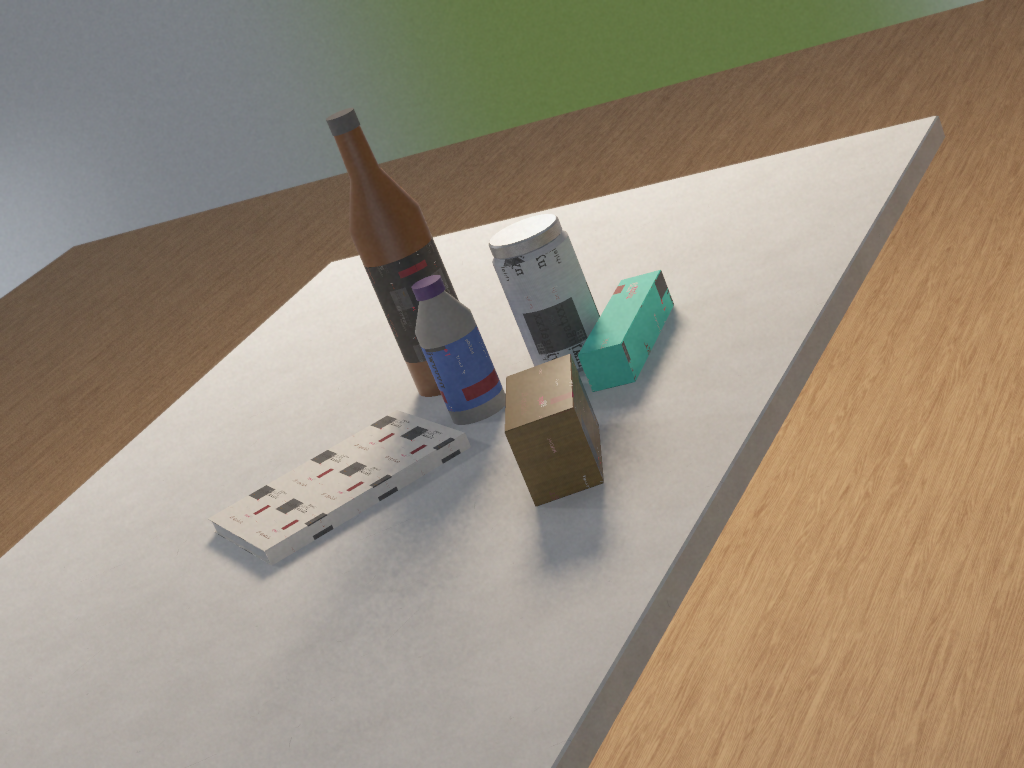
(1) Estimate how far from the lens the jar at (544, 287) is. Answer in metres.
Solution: From where the picture was taken, the jar at (544, 287) is about 1.85 m away.
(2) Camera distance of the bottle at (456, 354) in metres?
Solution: The z-distance from the camera to the bottle at (456, 354) is 1.84 m.
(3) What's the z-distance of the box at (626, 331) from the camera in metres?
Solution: The depth of the box at (626, 331) is 1.81 m.
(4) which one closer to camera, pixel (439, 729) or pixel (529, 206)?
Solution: Measured from the camera, the closer of pixel (439, 729) and pixel (529, 206) is pixel (439, 729).
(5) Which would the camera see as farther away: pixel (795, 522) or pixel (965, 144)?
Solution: Seen from the camera, of pixel (795, 522) and pixel (965, 144) the further one is pixel (965, 144).
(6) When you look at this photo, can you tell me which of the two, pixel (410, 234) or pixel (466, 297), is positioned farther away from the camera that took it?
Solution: Of pixel (410, 234) and pixel (466, 297), the more remote from the camera is pixel (466, 297).
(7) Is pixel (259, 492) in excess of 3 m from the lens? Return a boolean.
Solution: False
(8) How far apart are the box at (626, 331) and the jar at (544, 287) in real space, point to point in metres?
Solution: The real-world distance between the box at (626, 331) and the jar at (544, 287) is approximately 0.09 m.
